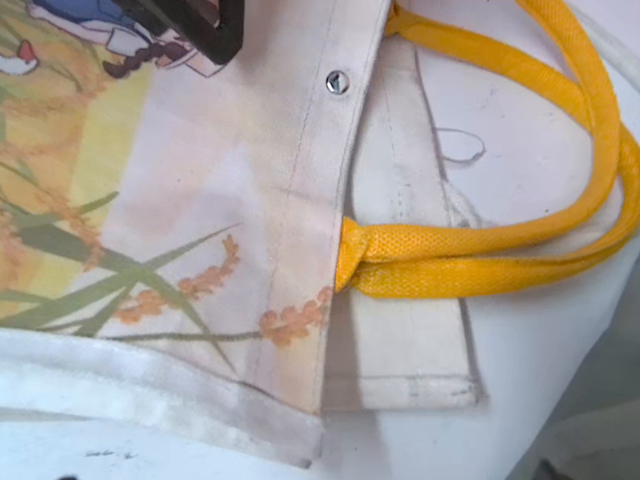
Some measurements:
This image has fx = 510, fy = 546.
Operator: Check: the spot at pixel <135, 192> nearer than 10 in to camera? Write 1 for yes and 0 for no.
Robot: 1
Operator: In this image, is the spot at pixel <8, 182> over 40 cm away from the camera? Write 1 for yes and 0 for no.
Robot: 0
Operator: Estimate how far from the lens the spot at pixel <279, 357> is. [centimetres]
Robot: Estimated at 20.0 cm.
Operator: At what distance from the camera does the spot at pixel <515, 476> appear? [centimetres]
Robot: Approximately 23.4 cm.
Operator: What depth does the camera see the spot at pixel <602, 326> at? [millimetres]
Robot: Close to 276 mm.
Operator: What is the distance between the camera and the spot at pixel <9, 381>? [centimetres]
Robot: Close to 16.9 cm.
